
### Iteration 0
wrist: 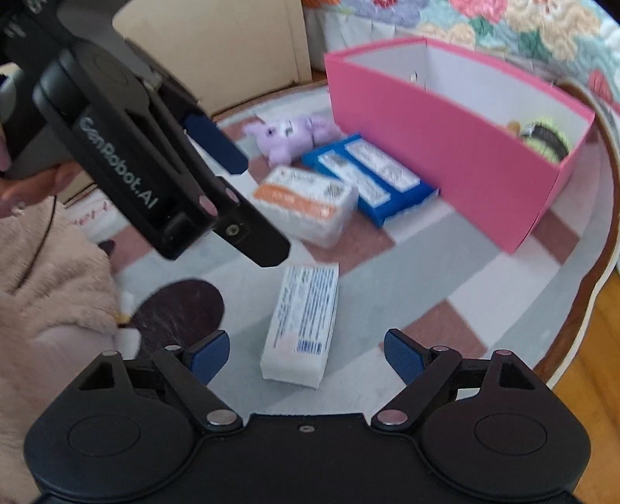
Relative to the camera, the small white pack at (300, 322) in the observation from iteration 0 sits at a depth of 192 mm.

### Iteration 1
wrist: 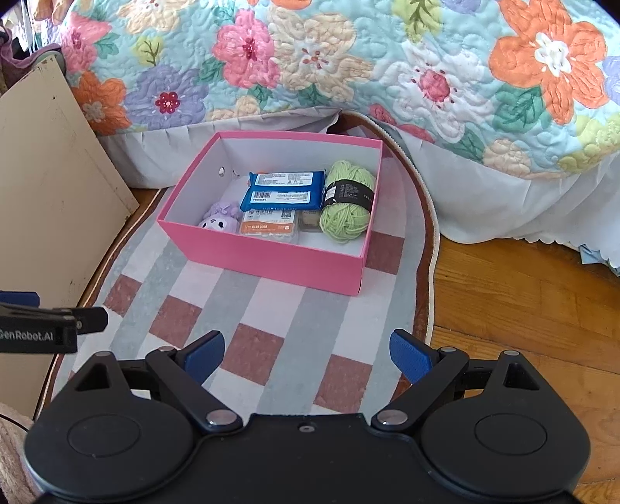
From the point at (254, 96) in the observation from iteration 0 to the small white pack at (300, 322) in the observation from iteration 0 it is 457 mm.
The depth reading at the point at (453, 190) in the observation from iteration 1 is 362 mm.
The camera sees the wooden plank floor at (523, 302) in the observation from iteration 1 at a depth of 366 mm.
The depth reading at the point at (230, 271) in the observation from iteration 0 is 251 mm.
